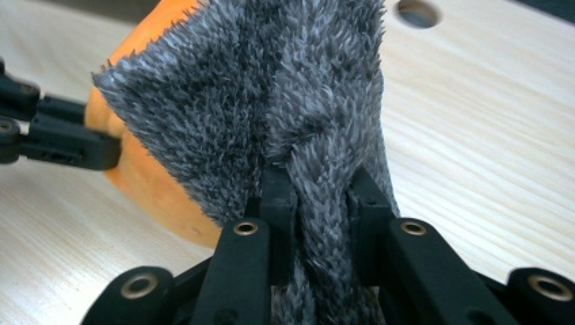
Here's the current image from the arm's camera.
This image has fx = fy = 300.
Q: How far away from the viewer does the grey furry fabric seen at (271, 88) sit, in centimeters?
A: 9.7 cm.
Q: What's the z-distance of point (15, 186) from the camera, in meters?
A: 0.214 m.
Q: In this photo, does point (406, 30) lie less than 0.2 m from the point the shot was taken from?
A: No.
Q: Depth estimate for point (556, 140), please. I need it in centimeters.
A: 25.8 cm.
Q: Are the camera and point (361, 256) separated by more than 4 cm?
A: Yes.
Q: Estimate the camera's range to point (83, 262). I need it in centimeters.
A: 19.5 cm.
